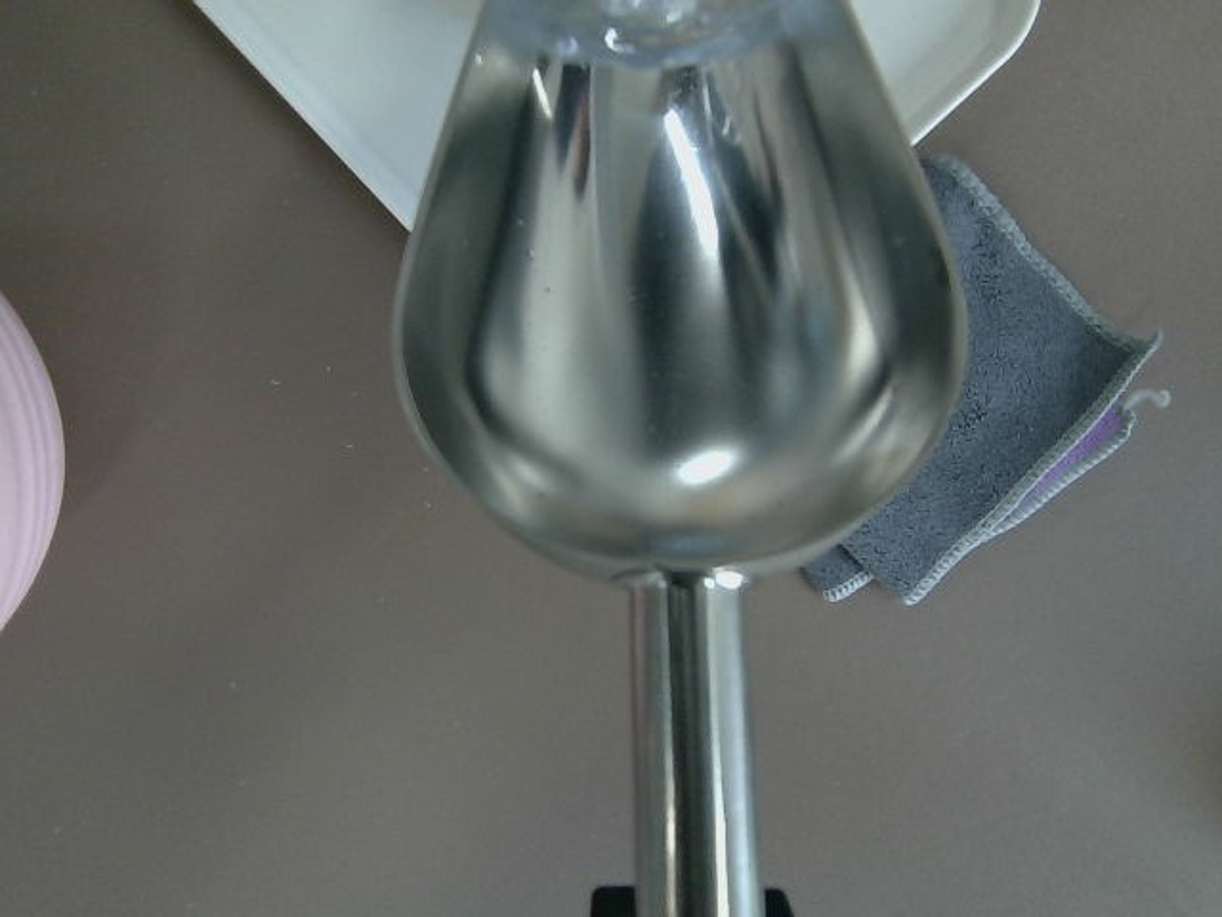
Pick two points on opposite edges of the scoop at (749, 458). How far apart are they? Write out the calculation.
Real size ≈ 8.6 cm
Edge pixels: (440, 458), (921, 458)
Size in the image = 921 - 440 = 481 px
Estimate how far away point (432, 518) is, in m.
0.34
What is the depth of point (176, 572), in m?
0.35
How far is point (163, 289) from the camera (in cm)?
32.5
